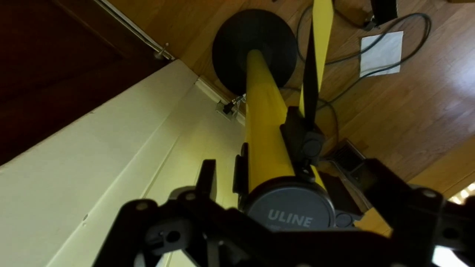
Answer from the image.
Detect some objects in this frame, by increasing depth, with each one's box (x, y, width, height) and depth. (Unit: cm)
- yellow stanchion post: [246, 50, 49, 142], 20.1 cm
- dark wooden door: [0, 0, 166, 165], 63.5 cm
- black cable: [317, 13, 115, 97], 105.5 cm
- white paper sheet: [360, 31, 43, 46], 110.7 cm

